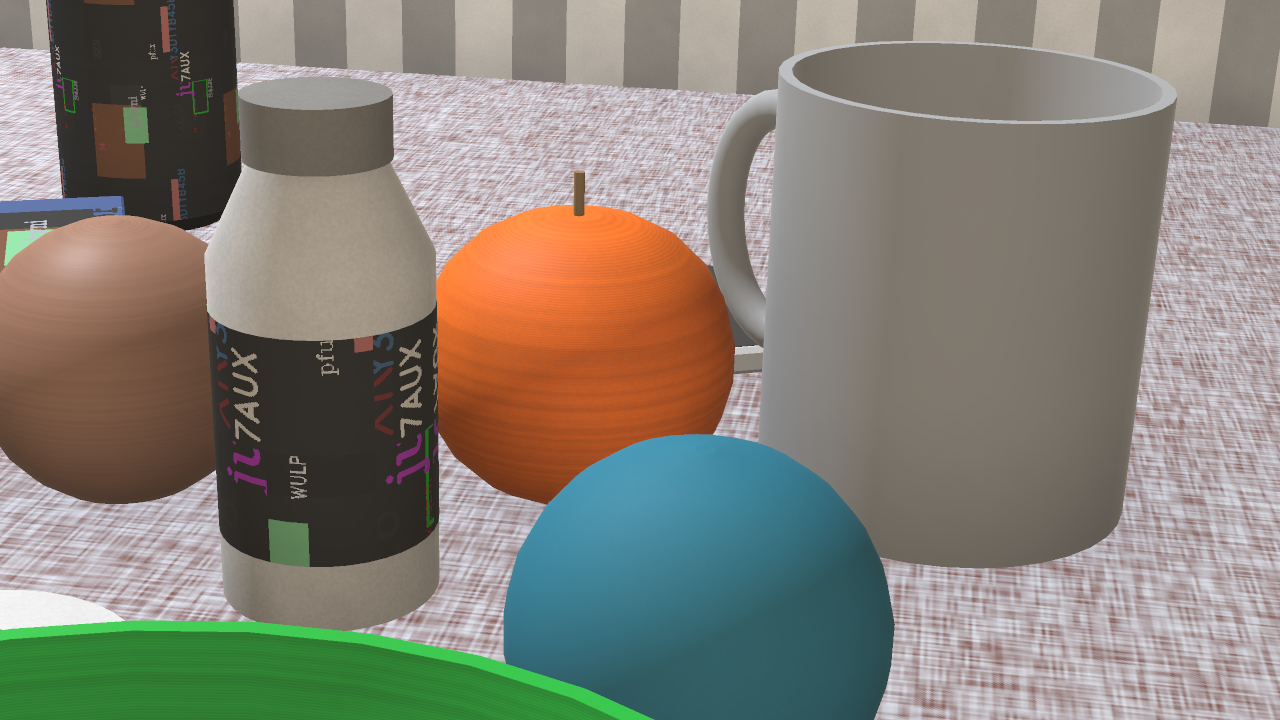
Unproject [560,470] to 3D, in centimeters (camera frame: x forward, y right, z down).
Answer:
(41.0, -1.8, 2.5)

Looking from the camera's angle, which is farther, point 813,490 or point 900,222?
point 900,222

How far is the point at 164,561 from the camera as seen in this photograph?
1.334 ft

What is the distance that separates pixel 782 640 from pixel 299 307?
0.404 ft

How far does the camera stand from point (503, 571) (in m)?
0.41

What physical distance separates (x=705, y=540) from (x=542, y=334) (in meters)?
0.12

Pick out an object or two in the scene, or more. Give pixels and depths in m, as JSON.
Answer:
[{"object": "bottle", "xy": [323, 364], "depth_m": 0.358}, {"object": "ball", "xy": [108, 360], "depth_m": 0.395}]

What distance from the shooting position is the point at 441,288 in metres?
0.42

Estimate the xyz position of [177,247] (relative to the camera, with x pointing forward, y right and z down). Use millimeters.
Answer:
(414, -104, -25)

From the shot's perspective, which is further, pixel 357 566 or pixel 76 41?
pixel 76 41

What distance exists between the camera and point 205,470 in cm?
42.3

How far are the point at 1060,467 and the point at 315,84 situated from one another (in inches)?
7.17

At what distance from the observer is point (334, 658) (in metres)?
0.26

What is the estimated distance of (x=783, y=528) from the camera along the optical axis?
0.960ft

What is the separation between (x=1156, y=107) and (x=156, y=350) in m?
0.22

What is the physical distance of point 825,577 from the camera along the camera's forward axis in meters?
0.29

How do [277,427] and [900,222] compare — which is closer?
[277,427]

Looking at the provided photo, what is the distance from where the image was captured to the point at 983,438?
0.40 metres
